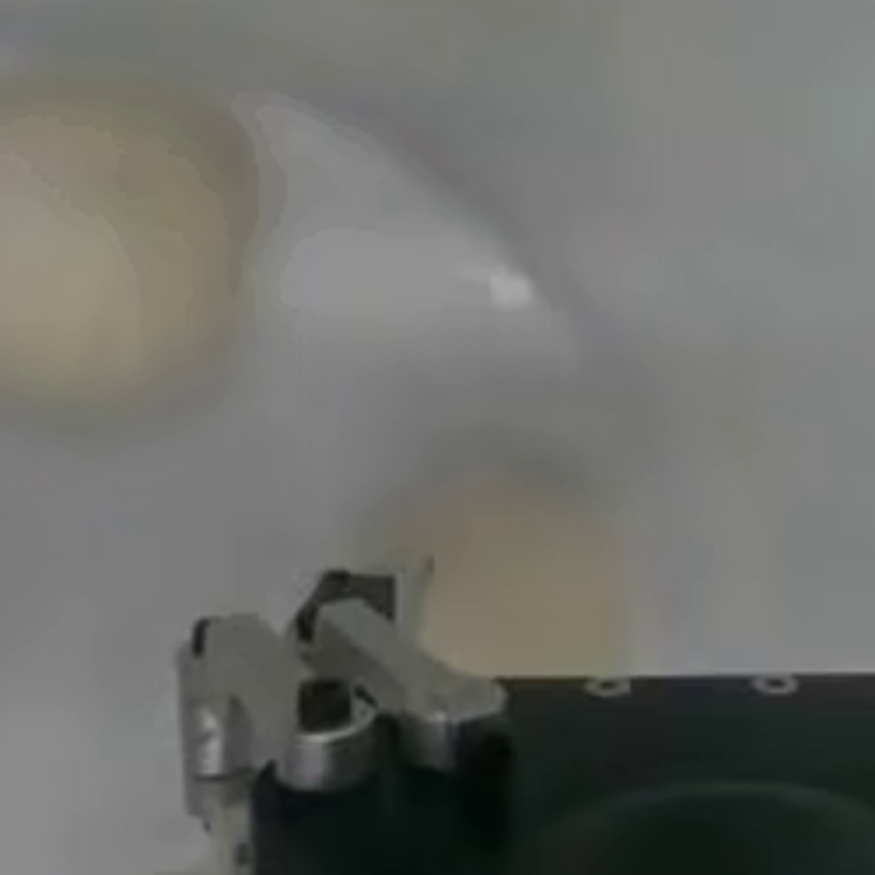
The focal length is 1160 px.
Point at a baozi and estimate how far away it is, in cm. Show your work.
Pixel: (82, 246)
Endpoints: (78, 71), (78, 407)
Apparent size = 407 - 71 = 336 px
True size ~ 9.7 cm
Depth = focal length * true size / apparent size = 1160 * 9.7 / 336 = 33.5 cm
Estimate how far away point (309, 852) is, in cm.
13.2
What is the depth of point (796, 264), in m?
0.43
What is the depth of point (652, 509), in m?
0.41
